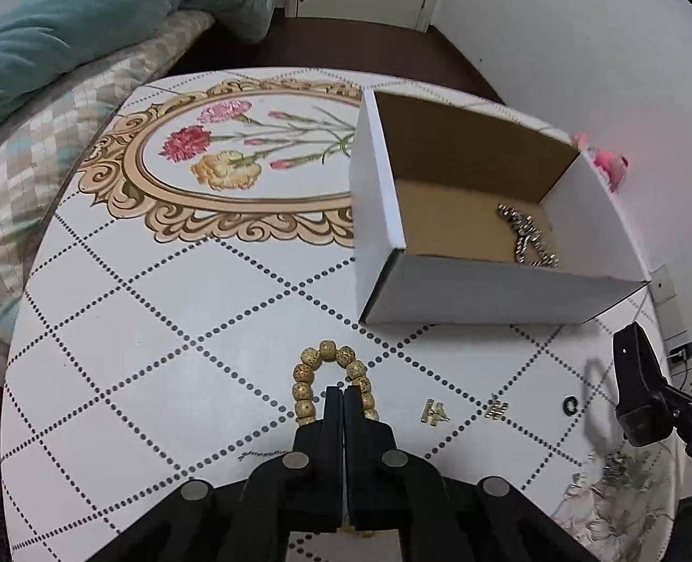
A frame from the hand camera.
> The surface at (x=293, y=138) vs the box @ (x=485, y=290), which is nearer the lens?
box @ (x=485, y=290)
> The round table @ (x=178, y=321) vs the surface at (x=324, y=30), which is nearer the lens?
round table @ (x=178, y=321)
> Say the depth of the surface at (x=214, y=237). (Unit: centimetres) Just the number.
18.6
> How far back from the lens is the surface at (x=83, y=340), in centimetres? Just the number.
14.1
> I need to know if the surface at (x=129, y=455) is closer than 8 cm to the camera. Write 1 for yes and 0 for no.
0
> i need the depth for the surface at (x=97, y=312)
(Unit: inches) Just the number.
5.9
